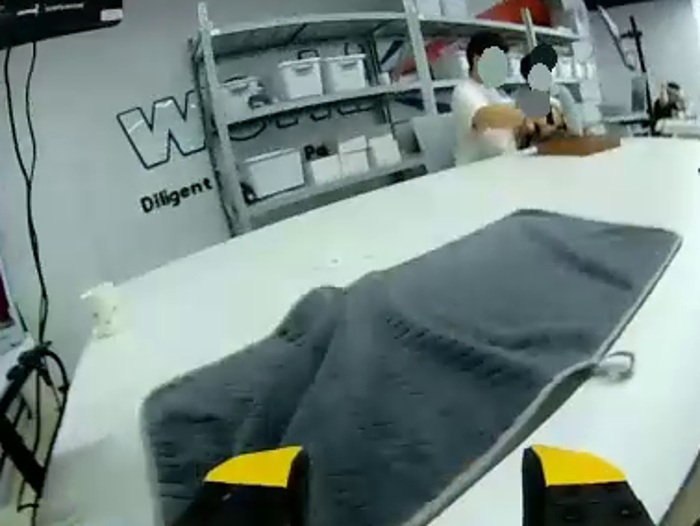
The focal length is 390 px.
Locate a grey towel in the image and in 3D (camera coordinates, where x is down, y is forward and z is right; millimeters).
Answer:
[437,326], at (63, 378, 87)

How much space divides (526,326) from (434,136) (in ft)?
6.155

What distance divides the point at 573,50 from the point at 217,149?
4391mm

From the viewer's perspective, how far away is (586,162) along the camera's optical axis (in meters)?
1.125

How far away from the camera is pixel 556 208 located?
68.4cm

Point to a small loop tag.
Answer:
(619, 367)

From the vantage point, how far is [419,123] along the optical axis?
2015mm

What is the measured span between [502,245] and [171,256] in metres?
2.581

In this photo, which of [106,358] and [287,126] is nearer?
[106,358]

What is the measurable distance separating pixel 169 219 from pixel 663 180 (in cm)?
277.9

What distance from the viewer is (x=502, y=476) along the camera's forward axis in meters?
0.196

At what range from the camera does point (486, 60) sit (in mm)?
1715

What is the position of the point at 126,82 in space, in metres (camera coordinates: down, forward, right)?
(-1.263, 2.236, -1.624)

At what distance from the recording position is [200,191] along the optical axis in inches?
105.18

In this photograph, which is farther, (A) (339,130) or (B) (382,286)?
(A) (339,130)

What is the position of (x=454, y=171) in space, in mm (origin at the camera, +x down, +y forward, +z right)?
(-350, 1417, 388)

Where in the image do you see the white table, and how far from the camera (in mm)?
(699,280), 310 mm

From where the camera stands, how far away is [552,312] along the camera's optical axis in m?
0.345

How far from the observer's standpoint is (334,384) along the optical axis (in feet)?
1.085

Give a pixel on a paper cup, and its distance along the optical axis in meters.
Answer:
[99, 308], 0.600 meters

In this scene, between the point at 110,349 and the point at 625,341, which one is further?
the point at 110,349
